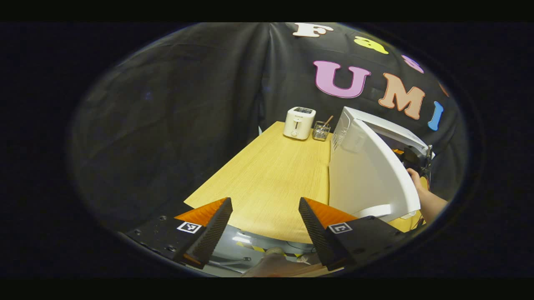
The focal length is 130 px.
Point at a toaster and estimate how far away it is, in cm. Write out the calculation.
Position in the image: (299, 122)
Edge pixels: (285, 119), (311, 125)
Apparent size = sqrt((311 - 285)^2 + (125 - 119)^2) = 27 px
Actual size: about 12.1 cm
Distance from the camera = focal length * actual size / apparent size = 130 * 12.1 / 27 = 58.3 cm
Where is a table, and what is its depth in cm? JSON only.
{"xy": [271, 183], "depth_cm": 38.7}
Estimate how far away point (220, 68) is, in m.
0.400
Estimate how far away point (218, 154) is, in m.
0.623
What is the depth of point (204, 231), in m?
0.068
